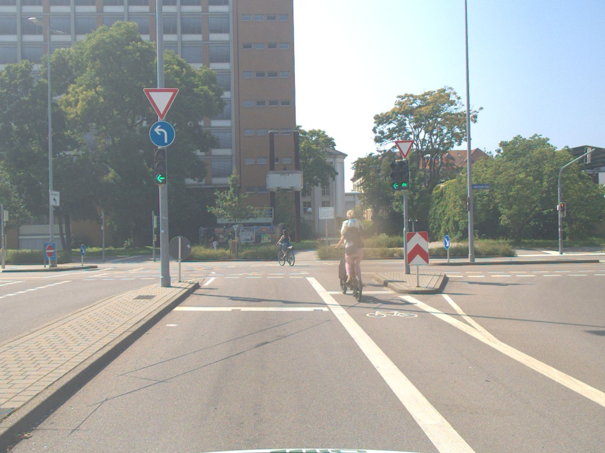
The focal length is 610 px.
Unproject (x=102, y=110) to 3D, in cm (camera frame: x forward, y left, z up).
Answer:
(5001, 1655, 920)

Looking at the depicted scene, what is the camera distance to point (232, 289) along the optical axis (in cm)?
1524

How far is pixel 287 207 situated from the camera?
221 feet

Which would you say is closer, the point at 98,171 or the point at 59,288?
the point at 59,288

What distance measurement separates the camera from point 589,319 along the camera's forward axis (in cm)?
1031

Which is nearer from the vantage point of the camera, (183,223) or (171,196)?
(171,196)

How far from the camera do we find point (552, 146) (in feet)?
161

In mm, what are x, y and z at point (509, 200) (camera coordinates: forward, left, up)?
(44094, -14845, 1790)

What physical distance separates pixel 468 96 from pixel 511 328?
19200mm

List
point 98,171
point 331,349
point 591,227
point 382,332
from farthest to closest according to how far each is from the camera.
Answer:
point 591,227, point 98,171, point 382,332, point 331,349

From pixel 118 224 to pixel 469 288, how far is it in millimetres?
53531

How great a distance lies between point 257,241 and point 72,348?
45.5m

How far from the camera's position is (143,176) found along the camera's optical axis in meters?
53.5

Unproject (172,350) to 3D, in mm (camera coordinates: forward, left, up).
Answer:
(7422, 1590, -1447)

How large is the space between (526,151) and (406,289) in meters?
35.2

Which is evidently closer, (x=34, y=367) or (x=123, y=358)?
(x=34, y=367)

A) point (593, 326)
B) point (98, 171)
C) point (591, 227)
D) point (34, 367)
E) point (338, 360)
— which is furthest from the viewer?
point (591, 227)

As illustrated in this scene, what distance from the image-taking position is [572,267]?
831 inches

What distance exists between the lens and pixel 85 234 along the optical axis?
66.0m

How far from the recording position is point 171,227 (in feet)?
203

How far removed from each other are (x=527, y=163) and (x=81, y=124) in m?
34.9

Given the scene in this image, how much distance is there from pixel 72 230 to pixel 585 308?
6243 centimetres

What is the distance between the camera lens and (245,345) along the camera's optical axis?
7.90m
